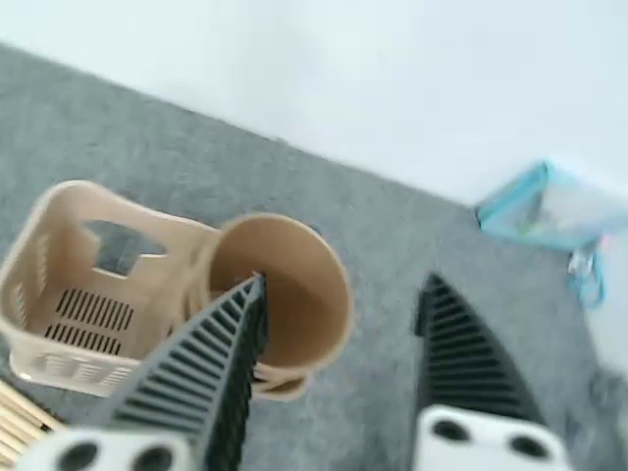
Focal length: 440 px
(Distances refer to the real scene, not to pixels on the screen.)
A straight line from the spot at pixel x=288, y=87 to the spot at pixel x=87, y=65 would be 183mm long.
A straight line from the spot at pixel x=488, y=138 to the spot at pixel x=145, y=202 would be 365mm long.
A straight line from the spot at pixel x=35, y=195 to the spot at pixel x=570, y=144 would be 535mm long.
